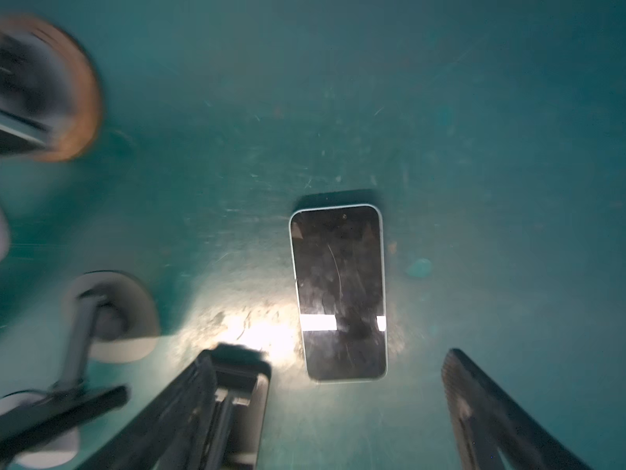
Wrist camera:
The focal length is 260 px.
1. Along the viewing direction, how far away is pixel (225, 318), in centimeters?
24cm.
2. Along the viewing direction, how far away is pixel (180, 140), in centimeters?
20cm.
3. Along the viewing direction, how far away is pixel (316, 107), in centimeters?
19cm.
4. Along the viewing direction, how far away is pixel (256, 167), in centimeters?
21cm.
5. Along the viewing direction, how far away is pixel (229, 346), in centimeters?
25cm.
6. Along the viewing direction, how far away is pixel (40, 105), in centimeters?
19cm.
